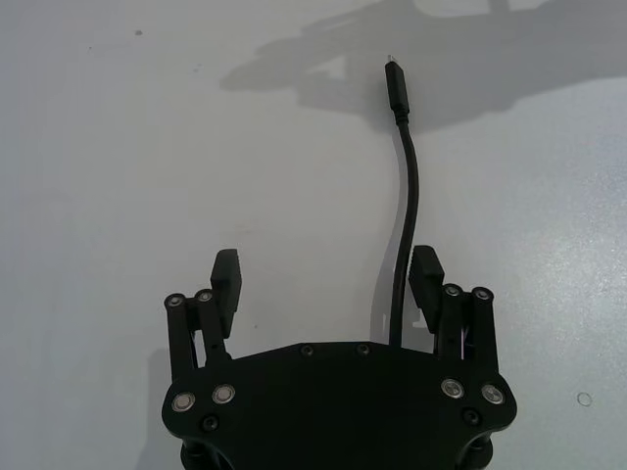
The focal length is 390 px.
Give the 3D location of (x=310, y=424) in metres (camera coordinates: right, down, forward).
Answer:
(-0.001, 0.046, 0.094)

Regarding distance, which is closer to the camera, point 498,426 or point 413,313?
point 498,426

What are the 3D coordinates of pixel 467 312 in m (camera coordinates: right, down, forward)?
(0.058, 0.029, 0.145)

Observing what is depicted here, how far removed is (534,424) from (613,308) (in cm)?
6.8

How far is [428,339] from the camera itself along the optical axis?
186 millimetres

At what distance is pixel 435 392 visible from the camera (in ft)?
0.332

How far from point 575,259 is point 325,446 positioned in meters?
0.167

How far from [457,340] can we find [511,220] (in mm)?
99

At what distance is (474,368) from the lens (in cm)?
10.8

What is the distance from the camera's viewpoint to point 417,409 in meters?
0.097

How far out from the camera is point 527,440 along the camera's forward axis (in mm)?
164

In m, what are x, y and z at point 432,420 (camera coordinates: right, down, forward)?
(0.030, 0.045, 0.094)

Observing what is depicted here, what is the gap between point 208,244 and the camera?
0.718ft

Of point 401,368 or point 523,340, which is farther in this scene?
point 523,340

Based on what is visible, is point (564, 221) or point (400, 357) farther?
point (564, 221)

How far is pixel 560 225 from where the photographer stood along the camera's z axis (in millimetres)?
197

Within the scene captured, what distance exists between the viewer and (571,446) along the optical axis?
0.533 feet

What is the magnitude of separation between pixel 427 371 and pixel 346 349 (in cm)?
2.4

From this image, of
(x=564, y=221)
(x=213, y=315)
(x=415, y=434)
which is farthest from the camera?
(x=564, y=221)

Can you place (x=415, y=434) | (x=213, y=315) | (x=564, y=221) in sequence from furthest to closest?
(x=564, y=221)
(x=213, y=315)
(x=415, y=434)

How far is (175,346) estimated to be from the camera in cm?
13.2

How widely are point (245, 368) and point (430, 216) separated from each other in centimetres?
13.6

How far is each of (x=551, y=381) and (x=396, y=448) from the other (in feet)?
0.401
